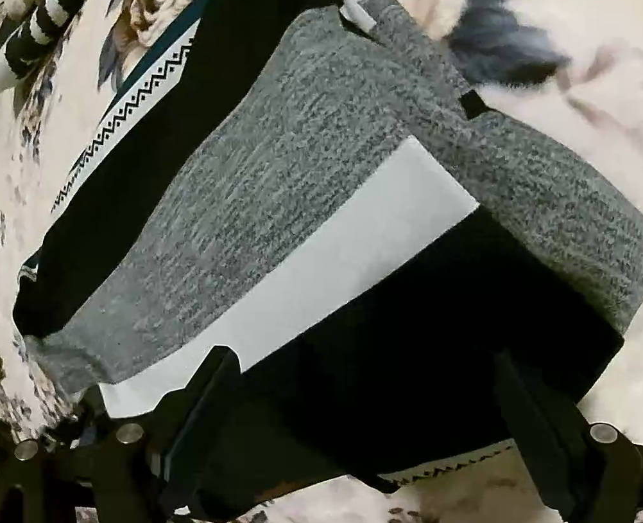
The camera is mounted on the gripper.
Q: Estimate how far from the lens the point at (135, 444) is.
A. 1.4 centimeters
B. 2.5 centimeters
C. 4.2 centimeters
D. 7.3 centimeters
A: D
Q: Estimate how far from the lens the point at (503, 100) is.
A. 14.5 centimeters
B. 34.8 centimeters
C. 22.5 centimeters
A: A
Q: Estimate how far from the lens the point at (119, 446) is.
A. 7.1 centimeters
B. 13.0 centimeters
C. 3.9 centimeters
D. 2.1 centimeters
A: A
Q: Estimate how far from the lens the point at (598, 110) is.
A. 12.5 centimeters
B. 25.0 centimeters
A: A
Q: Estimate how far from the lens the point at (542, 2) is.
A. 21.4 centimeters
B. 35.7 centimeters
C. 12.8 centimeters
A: C
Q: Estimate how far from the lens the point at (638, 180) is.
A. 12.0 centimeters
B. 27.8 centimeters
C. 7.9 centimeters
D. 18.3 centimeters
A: A
